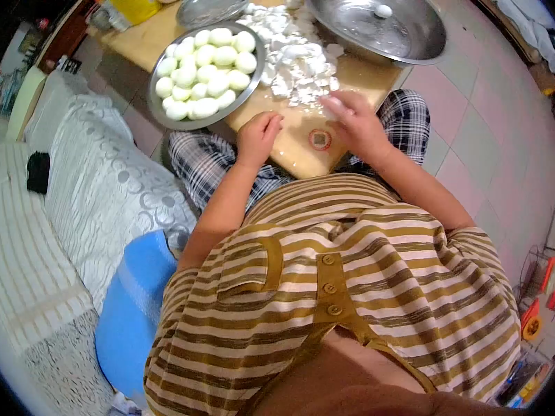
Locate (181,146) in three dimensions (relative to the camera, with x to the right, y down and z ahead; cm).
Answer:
(-19.6, -12.5, 39.4)

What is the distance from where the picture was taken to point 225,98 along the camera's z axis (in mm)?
378

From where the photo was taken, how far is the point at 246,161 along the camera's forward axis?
391 mm

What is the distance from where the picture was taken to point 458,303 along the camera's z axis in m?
0.130

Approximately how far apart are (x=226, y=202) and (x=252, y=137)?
0.420ft

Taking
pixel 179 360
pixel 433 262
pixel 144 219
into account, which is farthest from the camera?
pixel 144 219

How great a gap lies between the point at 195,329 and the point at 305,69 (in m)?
0.474

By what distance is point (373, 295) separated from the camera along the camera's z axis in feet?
0.555

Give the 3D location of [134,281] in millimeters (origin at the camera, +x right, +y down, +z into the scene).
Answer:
(-334, 178, 397)

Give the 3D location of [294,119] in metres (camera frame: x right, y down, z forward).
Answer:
(0.035, -0.187, 0.427)

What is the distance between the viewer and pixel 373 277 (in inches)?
7.19

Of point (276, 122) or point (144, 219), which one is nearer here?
point (276, 122)

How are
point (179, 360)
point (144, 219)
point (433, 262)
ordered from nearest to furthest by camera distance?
point (179, 360) → point (433, 262) → point (144, 219)

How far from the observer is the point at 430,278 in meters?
0.164

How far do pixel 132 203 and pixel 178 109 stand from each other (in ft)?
1.088

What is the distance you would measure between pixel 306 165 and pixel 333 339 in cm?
35.0

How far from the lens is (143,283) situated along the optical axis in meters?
0.397

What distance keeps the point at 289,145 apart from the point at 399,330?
1.266 feet

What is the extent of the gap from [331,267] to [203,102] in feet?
1.242

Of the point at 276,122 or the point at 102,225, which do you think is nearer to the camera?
the point at 276,122

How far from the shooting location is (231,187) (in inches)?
15.34

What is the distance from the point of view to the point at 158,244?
1.659ft
